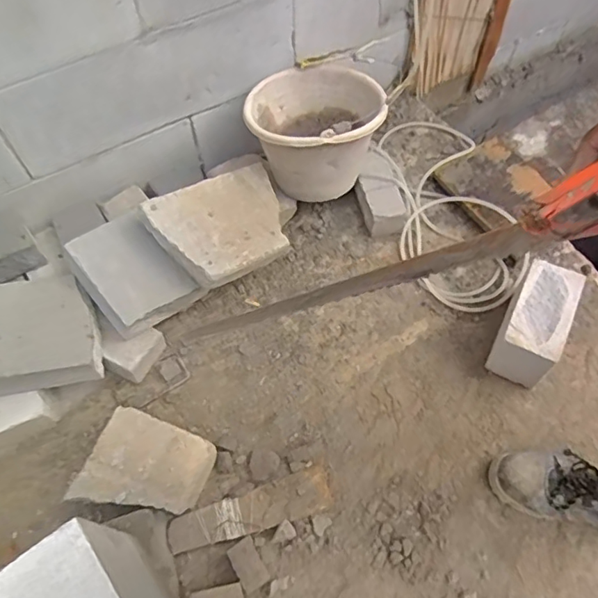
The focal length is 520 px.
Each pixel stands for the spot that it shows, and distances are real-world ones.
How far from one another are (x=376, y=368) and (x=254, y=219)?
408mm

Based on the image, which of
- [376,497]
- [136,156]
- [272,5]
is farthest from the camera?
[136,156]

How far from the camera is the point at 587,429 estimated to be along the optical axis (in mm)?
1013

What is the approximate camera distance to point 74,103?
100.2cm

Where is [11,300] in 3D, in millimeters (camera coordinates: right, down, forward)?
(-565, 3, 1017)

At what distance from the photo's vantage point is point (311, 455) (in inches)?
38.23

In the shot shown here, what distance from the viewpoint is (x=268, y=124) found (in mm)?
1205

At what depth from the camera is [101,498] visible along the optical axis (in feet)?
2.941

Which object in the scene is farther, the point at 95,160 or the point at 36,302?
the point at 95,160

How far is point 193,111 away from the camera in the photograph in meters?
1.152

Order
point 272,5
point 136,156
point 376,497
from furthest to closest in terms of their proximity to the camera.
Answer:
1. point 136,156
2. point 272,5
3. point 376,497

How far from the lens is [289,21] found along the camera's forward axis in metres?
1.107

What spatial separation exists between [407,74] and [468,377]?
0.842 metres

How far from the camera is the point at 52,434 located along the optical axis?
3.399 feet

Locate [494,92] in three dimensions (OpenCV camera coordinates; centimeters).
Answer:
(66.9, -70.9, 177.4)

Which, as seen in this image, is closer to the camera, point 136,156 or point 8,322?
point 8,322

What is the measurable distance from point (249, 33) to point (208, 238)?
438mm

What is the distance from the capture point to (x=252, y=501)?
3.079 ft

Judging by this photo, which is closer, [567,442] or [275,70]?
[567,442]

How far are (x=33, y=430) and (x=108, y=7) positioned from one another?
0.803m

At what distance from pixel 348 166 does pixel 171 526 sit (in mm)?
802

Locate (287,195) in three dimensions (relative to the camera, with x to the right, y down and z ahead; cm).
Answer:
(-2.7, -23.9, 120.0)

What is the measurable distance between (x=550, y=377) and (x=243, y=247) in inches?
27.20
